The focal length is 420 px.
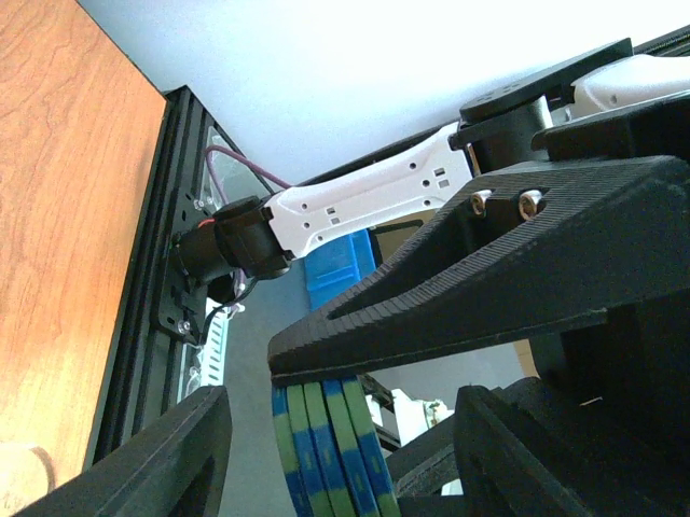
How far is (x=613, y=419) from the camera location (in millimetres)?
99

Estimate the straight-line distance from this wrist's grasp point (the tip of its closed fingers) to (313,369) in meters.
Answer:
0.021

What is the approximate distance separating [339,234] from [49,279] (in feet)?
0.821

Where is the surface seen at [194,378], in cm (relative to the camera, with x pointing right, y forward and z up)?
(-15.7, 45.0, -12.6)

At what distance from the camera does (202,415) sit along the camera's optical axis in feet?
0.265

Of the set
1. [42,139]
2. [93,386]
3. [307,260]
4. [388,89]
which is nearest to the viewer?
[93,386]

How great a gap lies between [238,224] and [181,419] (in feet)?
1.240

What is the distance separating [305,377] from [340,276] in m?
0.734

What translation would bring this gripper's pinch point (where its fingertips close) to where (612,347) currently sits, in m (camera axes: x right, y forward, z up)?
(0.062, 0.001, 0.014)

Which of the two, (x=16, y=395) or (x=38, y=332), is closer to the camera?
(x=16, y=395)

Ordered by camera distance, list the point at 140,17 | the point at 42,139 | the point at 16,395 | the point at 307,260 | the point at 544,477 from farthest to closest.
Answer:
the point at 307,260, the point at 140,17, the point at 42,139, the point at 16,395, the point at 544,477

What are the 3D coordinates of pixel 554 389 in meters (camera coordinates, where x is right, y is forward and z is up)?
(0.061, 0.120, -0.037)

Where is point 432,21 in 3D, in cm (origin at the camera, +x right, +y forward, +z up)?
(13.8, 62.9, 36.0)

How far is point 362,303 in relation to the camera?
0.097m

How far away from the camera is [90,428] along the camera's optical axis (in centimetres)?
32.5

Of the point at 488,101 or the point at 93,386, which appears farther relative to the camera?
the point at 93,386

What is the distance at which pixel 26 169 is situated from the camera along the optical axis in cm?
35.0

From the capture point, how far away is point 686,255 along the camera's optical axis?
0.211 ft

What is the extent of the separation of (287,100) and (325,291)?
35.2 cm

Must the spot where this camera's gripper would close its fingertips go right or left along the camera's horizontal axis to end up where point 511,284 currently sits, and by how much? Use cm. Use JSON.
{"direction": "right", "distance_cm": 2.8}

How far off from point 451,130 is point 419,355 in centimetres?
30.3

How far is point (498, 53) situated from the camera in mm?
688

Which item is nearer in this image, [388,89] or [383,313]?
[383,313]

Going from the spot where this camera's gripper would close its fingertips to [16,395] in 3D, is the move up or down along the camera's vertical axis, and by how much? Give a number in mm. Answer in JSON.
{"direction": "down", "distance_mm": 58}

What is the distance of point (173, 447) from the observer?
0.069 m

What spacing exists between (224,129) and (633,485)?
2.472 feet

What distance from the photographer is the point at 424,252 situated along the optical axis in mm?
106
